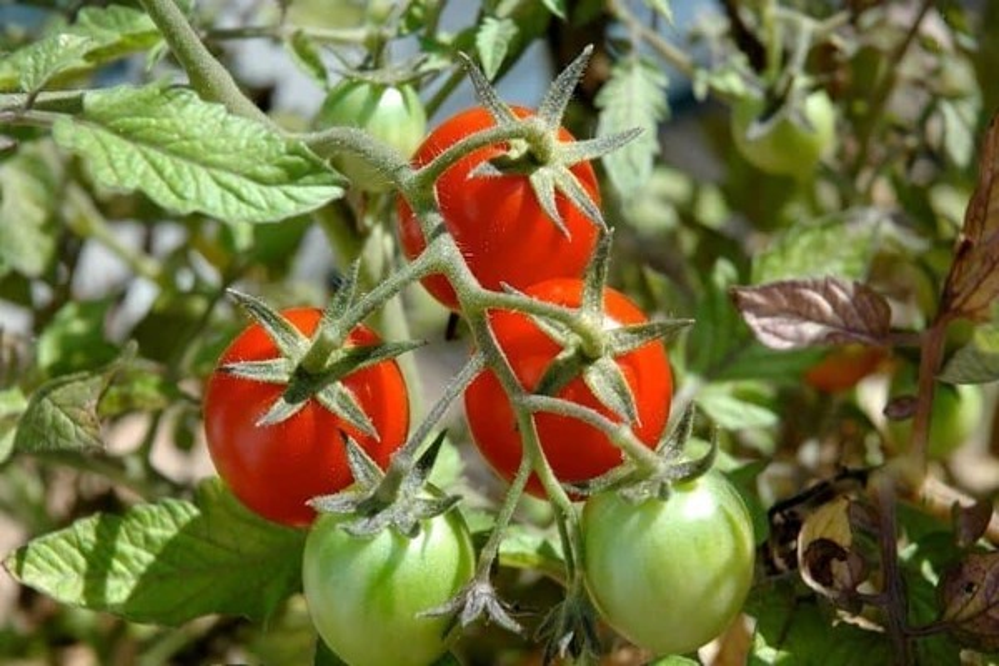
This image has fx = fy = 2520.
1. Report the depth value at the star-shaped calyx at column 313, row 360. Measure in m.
about 0.376m
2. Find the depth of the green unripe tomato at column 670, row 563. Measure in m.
about 0.360m
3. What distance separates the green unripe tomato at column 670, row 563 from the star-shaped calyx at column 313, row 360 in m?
about 0.062m
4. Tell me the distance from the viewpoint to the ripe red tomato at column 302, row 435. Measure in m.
about 0.386m
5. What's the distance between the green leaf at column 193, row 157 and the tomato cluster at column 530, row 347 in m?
about 0.059m
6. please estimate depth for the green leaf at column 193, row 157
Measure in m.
about 0.383m
